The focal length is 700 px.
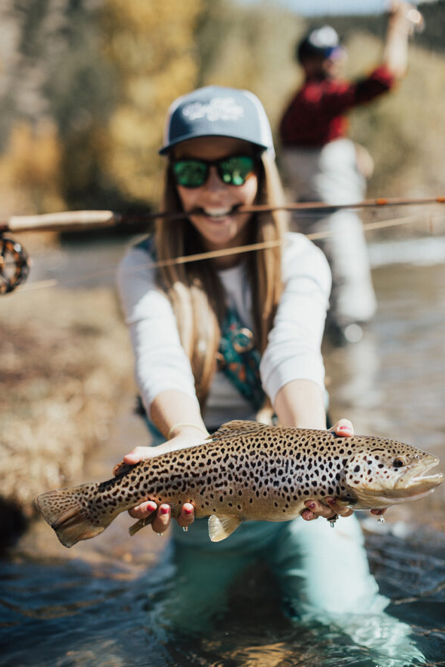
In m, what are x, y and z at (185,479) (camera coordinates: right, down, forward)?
(-0.11, 0.44, 2.12)

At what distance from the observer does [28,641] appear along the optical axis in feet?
9.05

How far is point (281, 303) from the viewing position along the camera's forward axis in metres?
2.76

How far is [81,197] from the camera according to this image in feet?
120

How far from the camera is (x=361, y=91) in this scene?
18.6 feet

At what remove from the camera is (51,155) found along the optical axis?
3750 centimetres

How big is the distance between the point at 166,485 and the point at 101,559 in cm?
157

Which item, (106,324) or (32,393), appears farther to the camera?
(106,324)

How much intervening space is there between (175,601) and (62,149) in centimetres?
3680

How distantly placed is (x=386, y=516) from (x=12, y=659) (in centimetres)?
196

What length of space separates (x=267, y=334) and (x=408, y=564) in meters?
1.27

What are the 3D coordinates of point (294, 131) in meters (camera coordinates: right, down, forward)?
(0.66, -1.85, 6.44)

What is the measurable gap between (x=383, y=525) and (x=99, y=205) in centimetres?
3382

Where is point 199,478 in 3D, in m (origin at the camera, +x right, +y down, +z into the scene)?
(-0.07, 0.44, 2.11)

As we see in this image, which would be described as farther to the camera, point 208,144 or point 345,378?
point 345,378

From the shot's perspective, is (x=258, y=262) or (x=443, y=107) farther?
(x=443, y=107)

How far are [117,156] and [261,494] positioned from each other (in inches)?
1207

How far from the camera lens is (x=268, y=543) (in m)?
2.98

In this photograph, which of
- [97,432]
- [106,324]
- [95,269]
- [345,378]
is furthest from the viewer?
[95,269]

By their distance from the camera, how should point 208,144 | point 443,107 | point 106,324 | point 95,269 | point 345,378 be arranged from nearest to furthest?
point 208,144 → point 345,378 → point 106,324 → point 95,269 → point 443,107

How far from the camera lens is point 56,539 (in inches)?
146

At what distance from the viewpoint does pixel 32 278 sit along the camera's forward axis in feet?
56.8

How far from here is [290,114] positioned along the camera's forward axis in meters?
6.35
